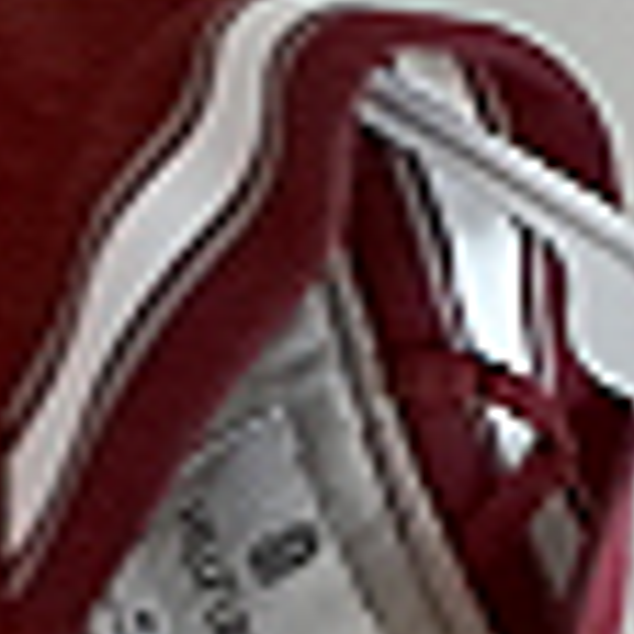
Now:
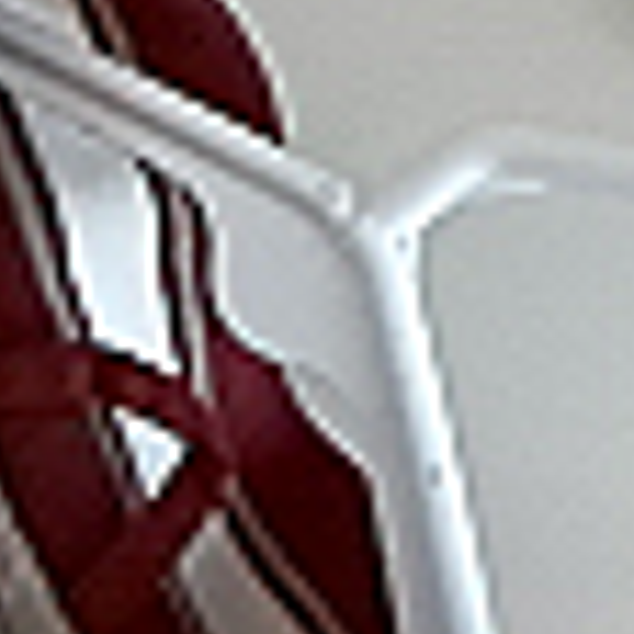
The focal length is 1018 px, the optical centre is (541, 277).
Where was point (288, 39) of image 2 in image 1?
out of view
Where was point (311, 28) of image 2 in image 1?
out of view
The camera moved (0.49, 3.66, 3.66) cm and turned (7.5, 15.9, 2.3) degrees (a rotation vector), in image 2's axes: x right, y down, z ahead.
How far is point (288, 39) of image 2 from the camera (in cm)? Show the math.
In image 1: out of view, so can't triangulate
Depth ≈ 21.4 cm
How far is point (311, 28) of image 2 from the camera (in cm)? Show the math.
In image 1: out of view, so can't triangulate
Depth ≈ 21.5 cm
